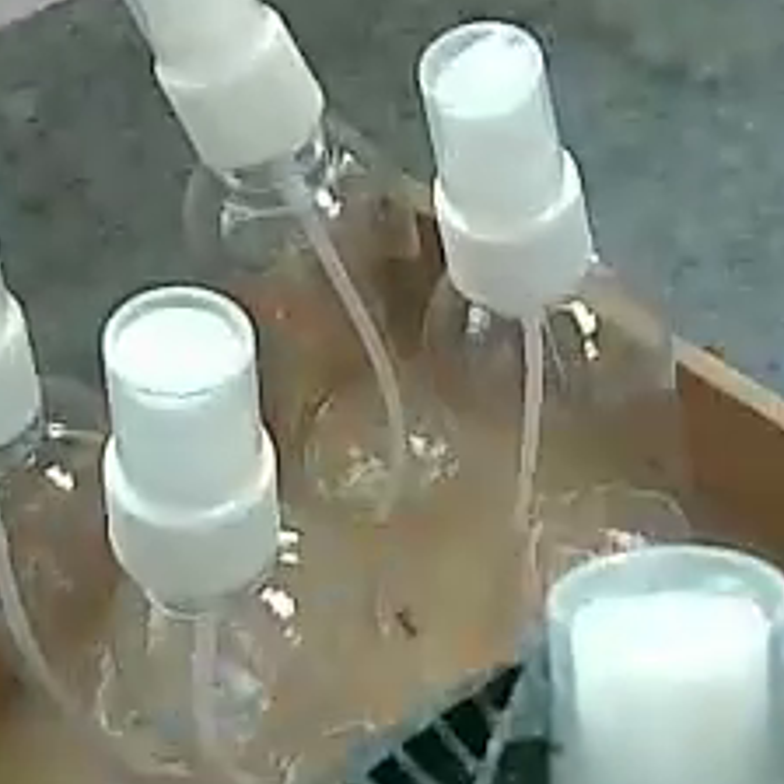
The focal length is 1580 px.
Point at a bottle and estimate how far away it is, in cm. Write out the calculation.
Position in the image: (295, 229)
Opposite edges: (189, 236), (360, 155)
Span in pixels = √((360 − 189)² + (236 − 155)²) = 189 px
Physical span ≈ 3.4 cm
Depth = focal length × physical span / span in pixels = 1580 × 3.4 / 189 = 28.4 cm
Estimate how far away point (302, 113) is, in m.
0.261
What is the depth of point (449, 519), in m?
0.344
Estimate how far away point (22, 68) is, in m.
0.442
